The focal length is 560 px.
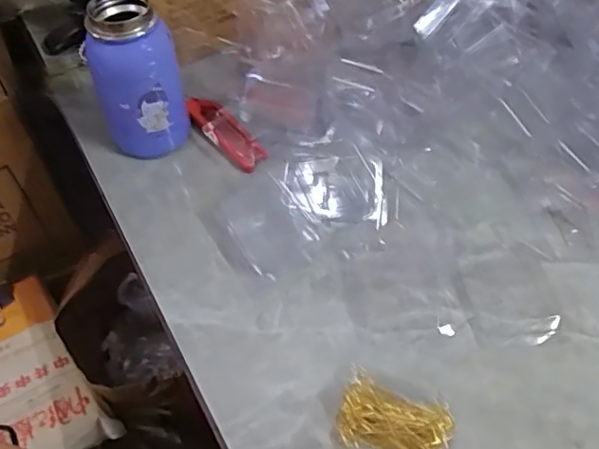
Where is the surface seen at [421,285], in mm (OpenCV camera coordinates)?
(98, 48, 450)

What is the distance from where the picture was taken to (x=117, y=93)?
0.47 metres

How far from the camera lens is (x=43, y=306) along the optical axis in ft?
2.50

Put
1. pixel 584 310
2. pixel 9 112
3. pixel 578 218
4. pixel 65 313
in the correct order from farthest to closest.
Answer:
pixel 65 313 → pixel 9 112 → pixel 578 218 → pixel 584 310

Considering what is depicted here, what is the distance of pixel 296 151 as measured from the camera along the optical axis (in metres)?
0.52

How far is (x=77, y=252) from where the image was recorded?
0.83 meters

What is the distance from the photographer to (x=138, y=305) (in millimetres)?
805

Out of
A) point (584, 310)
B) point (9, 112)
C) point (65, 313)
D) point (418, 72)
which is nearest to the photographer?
point (584, 310)

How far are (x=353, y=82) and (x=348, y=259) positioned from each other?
17.0cm

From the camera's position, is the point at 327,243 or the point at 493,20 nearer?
the point at 327,243

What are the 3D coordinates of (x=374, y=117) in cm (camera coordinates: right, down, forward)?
(6.9, -9.9, 51.7)

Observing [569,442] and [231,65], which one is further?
[231,65]

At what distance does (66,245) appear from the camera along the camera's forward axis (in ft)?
2.66

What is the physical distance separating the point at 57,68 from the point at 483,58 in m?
0.47

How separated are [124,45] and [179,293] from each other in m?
0.20

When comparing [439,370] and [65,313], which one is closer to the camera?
[439,370]

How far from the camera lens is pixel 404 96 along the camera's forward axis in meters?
0.53

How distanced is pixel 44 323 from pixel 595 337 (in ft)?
2.11

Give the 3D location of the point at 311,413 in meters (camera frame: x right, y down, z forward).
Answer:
(0.008, 0.130, 0.390)

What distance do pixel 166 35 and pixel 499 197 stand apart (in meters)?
0.33

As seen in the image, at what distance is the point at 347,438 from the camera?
0.37 meters

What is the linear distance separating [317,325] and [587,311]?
207 mm

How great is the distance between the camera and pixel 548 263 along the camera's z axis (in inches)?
18.22
